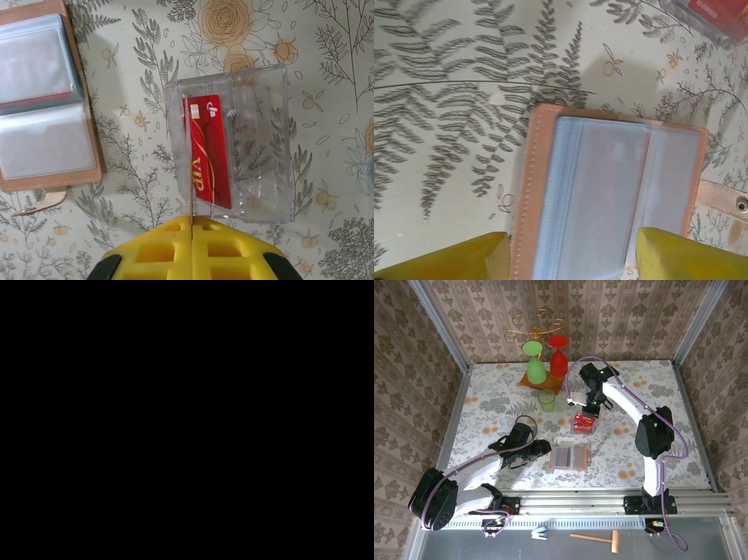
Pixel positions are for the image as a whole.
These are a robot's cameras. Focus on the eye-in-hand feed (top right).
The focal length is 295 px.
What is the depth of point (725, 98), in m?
0.261
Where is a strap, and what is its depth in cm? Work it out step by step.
Position in the image: (724, 198)
Edges: (723, 213), (733, 188)
Apparent span = √((733 − 723)² + (213 − 188)²) = 27 px
Actual span ≈ 2.1 cm
Distance = focal length × actual span ÷ apparent span = 295 × 2.1 ÷ 27 = 22.9 cm
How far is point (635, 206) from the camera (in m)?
0.180
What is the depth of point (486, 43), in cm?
11.7
